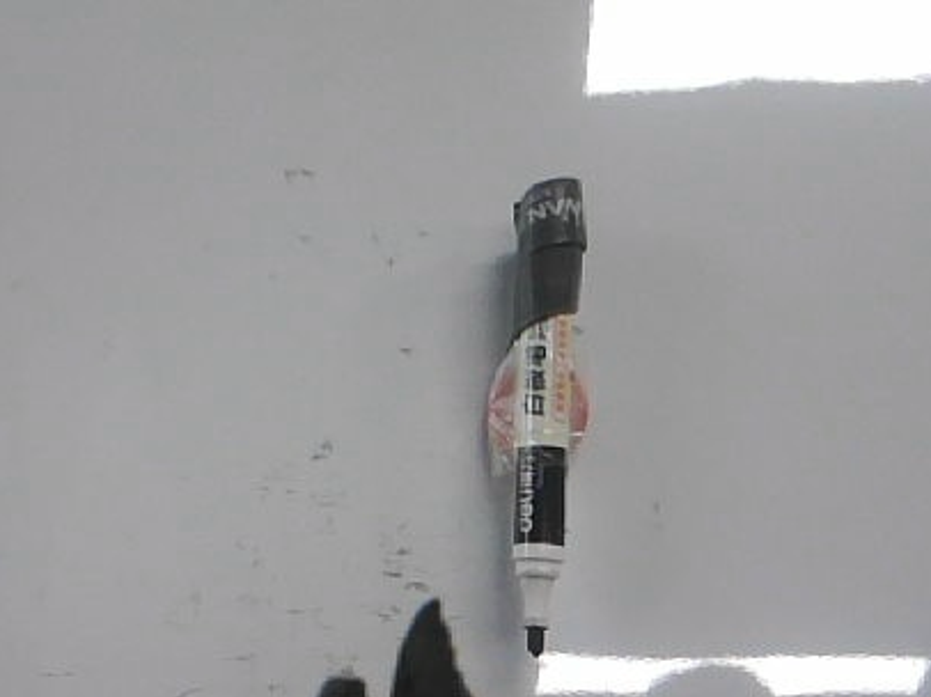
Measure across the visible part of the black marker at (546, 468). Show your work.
Physical size ≈ 13.8 cm
Endpoints: (543, 650), (551, 180)
Size in pixels = √((551 − 543)² + (650 − 180)²) = 470 px
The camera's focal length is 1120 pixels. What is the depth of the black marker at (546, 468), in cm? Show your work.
Distance from the camera = focal length × physical size / size in pixels = 1120 × 13.8 / 470 = 32.9 cm
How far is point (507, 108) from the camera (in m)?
0.375
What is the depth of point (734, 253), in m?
0.358
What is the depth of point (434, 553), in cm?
34.4
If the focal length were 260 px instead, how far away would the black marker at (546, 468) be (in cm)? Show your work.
Distance from the camera = focal length × physical size / size in pixels = 260 × 13.8 / 470 = 7.6 cm
